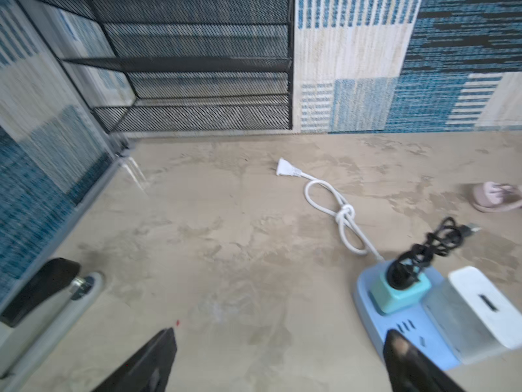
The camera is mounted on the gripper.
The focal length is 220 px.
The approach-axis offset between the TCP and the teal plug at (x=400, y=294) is 7 centimeters.
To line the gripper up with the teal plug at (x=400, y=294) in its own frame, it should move 11 centimeters to the right and 8 centimeters down.
